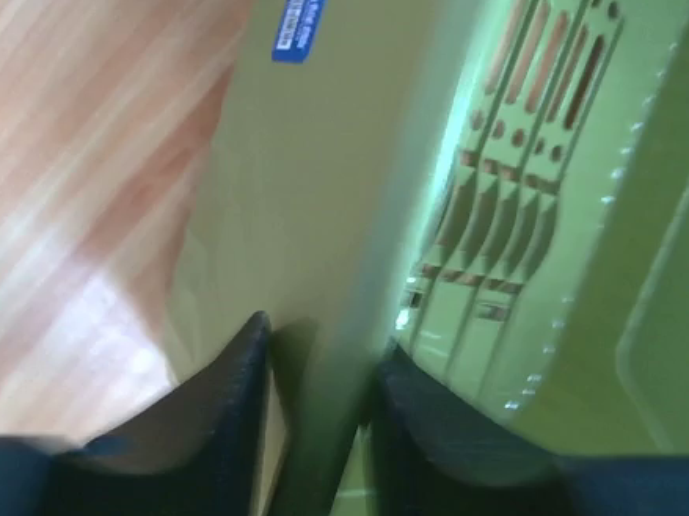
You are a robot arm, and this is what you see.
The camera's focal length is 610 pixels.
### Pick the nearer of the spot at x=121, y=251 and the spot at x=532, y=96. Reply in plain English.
The spot at x=121, y=251 is the nearer one.

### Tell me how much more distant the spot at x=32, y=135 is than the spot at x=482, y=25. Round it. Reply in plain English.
I'd say 0.12 m.

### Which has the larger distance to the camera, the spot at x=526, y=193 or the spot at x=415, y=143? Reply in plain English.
The spot at x=526, y=193, it's more distant.

